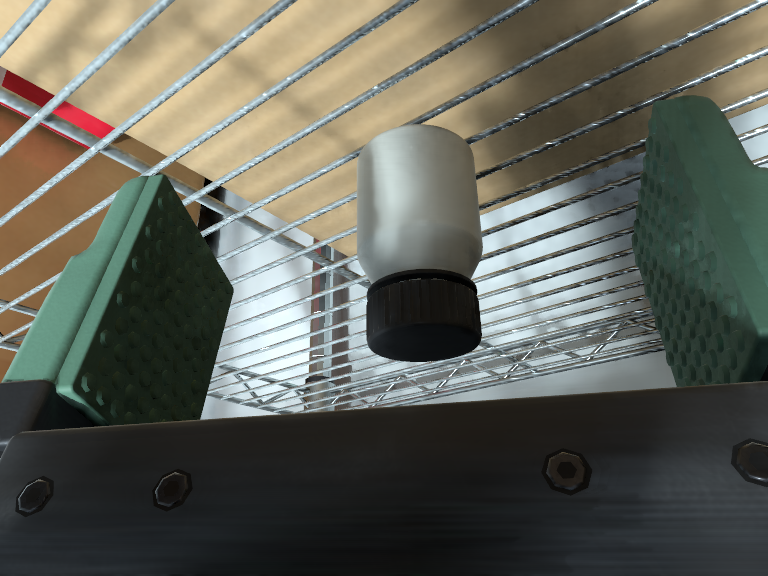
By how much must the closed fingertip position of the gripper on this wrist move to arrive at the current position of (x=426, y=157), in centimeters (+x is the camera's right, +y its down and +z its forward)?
(0.9, -2.7, 7.1)

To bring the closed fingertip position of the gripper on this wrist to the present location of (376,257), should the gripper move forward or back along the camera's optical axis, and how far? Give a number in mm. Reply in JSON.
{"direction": "forward", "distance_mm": 68}

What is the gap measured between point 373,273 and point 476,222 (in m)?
0.039

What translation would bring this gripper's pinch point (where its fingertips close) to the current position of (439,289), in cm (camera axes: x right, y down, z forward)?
(1.2, 1.7, 5.4)

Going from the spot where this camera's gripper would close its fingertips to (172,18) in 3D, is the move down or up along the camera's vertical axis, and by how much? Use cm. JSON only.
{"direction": "up", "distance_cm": 12.6}

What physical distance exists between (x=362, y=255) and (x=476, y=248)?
38mm

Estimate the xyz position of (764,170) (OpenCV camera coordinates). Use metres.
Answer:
(0.057, -0.018, 0.091)

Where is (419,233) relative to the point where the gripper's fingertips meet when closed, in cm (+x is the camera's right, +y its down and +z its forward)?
(0.6, 0.0, 6.1)

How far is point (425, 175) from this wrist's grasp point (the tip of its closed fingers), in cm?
7.2

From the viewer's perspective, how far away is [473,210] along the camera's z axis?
20.4 centimetres

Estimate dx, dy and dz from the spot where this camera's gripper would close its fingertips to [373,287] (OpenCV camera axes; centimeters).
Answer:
(-0.9, 1.7, 6.6)

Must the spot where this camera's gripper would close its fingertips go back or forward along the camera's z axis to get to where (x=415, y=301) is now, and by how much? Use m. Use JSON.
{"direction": "forward", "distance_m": 0.053}

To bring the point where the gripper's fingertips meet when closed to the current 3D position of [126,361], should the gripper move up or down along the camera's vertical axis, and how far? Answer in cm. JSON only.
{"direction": "down", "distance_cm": 3.0}

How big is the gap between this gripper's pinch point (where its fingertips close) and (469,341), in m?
0.076

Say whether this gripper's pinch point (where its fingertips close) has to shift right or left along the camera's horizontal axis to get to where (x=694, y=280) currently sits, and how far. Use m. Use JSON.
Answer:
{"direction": "right", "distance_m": 0.044}

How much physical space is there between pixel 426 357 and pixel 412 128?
0.079 m

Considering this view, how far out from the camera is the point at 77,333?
0.098 m

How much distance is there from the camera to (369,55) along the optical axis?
34.4 cm

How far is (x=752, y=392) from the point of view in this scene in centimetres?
6.2

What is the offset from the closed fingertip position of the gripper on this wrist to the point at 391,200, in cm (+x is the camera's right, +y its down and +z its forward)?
(-0.3, -1.2, 6.7)
